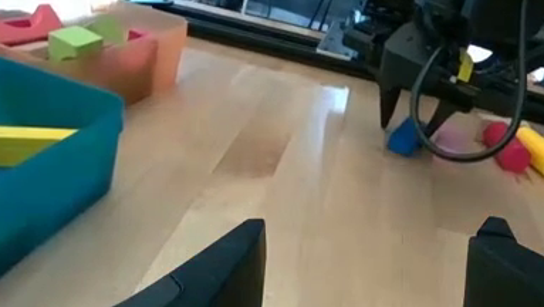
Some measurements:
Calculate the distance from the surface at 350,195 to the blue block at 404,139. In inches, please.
4.3 inches

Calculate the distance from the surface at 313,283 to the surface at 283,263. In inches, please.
1.0 inches

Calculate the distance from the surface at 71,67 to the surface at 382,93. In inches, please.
11.6 inches

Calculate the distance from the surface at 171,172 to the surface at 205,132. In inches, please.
2.9 inches

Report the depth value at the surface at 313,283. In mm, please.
291 millimeters

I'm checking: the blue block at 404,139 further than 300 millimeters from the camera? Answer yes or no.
yes

